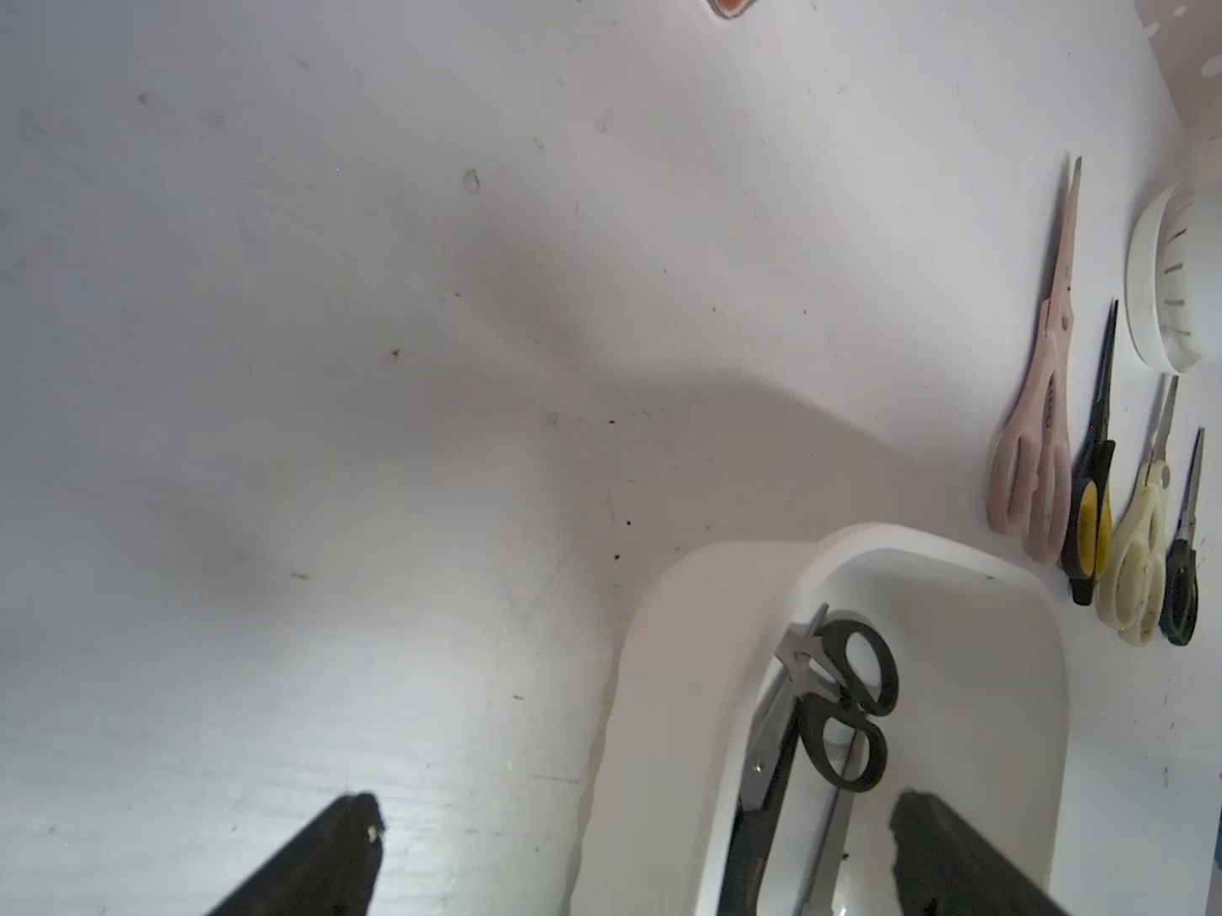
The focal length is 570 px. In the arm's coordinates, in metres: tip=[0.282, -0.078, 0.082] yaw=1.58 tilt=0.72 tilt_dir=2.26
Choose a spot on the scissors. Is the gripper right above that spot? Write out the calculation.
Scissors: at (1134, 567)
Going straight down, the gripper lands at: (489, 685)
Offset right in the image ≈ 0.432 m
Offset up in the image ≈ -0.007 m, after correcting for the viewing angle (in raw pixels, the point is above the landing spot)
Image right, in the arm's axes = (cos(yaw), sin(yaw)) = (cos(1.58), sin(1.58)) = (-0.009, 1.000)
Image up, in the arm's axes = (-sin(yaw), cos(yaw)) = (-1.000, -0.009)
Move = offset right × image right + offset up × image up = 0.432 × (-0.009, 1.000) + (-0.007) × (-1.000, -0.009) = (0.003, 0.432) m
Target = tip + move = (0.282, -0.078) + (0.003, 0.432) = (0.285, 0.354) m
Distance to move = √(0.003² + 0.432²) = 0.432 m
Lined up (within 0.02 m)? 0.432 ≥ 0.02, so no
